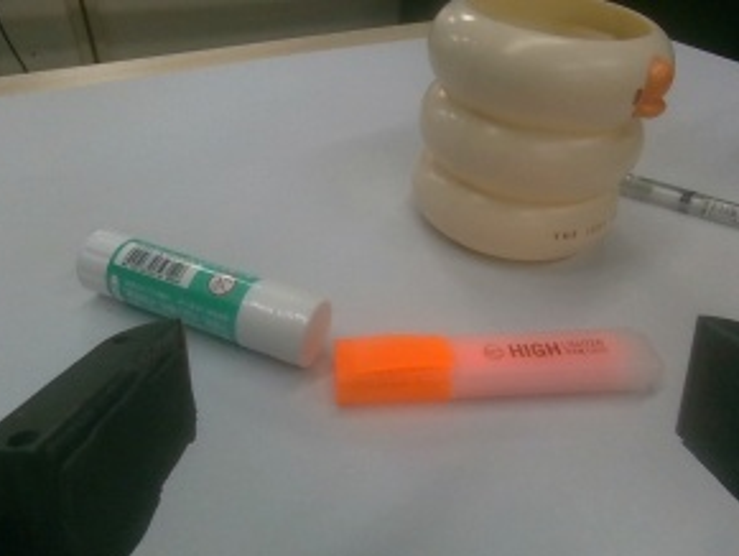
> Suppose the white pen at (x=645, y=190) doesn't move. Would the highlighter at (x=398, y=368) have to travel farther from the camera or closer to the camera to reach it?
farther
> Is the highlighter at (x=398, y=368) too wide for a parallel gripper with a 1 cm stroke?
yes
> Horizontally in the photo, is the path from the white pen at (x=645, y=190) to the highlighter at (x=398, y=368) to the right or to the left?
left
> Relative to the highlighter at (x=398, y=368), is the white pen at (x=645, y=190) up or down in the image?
up
